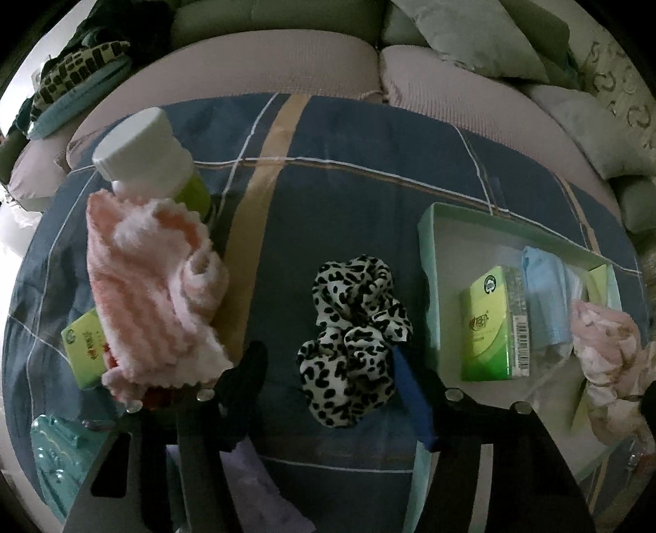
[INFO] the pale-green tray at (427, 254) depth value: 0.147m
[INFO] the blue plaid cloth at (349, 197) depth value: 0.181m
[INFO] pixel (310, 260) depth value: 0.163m
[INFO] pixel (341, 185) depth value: 0.185m
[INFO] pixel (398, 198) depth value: 0.185m
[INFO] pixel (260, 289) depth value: 0.155m
